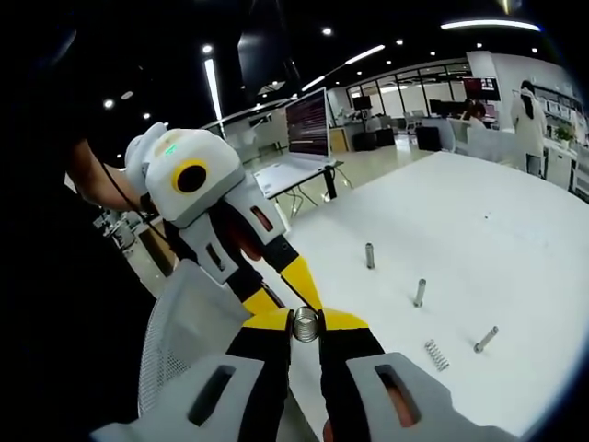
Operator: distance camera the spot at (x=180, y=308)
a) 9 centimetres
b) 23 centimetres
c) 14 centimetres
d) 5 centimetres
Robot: b
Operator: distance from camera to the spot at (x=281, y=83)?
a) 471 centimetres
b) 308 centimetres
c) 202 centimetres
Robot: a
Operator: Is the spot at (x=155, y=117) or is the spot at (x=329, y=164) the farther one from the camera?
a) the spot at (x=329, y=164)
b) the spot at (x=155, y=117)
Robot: b
